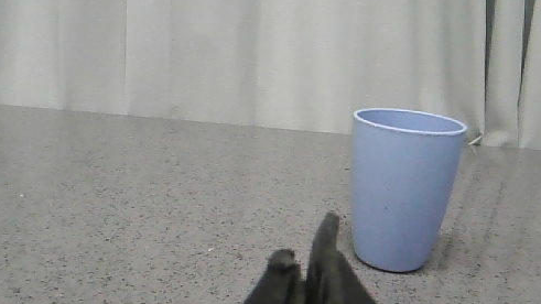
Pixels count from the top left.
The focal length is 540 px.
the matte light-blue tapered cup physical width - 6.8 cm
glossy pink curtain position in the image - not visible
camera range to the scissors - no scissors visible
